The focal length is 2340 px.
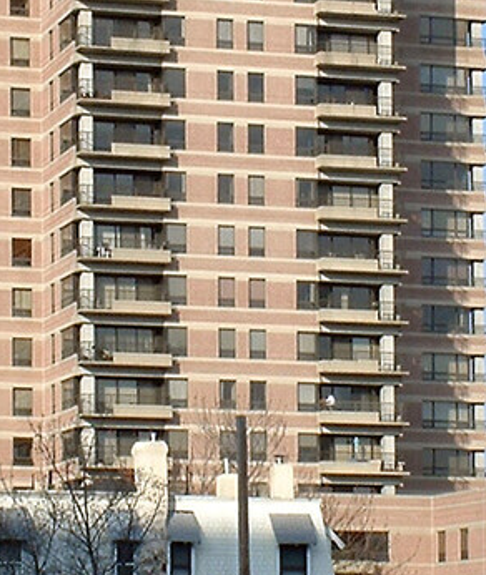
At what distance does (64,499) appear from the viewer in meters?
78.8

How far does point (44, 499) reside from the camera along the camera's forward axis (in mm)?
77856

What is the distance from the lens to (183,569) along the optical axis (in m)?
80.1

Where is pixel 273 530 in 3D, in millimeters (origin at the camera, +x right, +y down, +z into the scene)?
(1048, 8341, 80376)

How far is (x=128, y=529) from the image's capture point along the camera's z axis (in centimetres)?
7684

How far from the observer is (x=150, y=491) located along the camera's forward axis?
80.0 meters

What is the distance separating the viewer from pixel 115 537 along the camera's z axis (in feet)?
254

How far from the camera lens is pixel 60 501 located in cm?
7812

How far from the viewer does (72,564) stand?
246 ft

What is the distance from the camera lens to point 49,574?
245ft
